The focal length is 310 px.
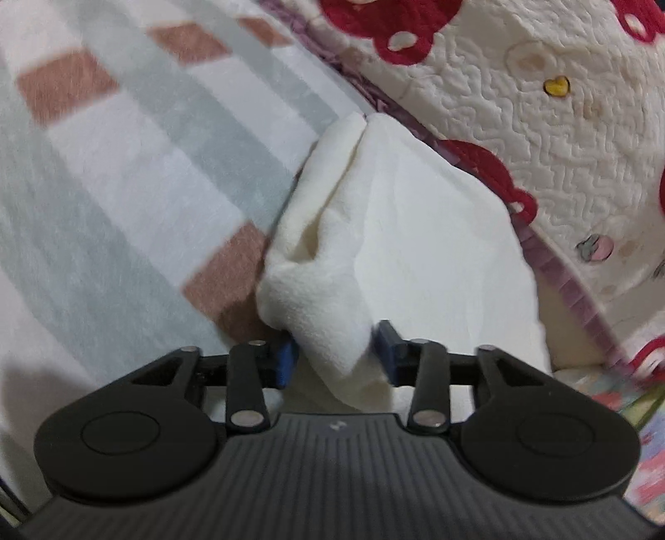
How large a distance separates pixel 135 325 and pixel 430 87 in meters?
0.42

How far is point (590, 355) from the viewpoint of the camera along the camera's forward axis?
0.50m

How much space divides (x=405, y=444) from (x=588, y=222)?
51.8 centimetres

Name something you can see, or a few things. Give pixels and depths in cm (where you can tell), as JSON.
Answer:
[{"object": "checked sheet", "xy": [137, 175], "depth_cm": 14.5}, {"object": "white folded cloth", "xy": [416, 233]}]

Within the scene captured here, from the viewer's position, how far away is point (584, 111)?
11.54 inches

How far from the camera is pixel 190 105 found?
187mm

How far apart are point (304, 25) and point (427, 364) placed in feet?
1.53

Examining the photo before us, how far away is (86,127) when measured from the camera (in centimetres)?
12.7

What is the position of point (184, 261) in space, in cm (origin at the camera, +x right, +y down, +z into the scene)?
(-8.0, 0.3, 15.0)

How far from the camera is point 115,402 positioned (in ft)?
0.18

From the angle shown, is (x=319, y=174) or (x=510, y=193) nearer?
(x=319, y=174)

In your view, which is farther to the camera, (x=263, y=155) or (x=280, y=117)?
(x=280, y=117)

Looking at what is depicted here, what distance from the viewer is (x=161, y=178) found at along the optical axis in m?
0.16

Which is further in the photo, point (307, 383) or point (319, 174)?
point (319, 174)

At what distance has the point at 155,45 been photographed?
0.589 feet

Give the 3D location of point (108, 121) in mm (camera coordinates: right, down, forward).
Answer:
(-139, -82, 138)

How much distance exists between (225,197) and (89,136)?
0.323 feet

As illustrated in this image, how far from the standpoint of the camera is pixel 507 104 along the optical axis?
34.1cm
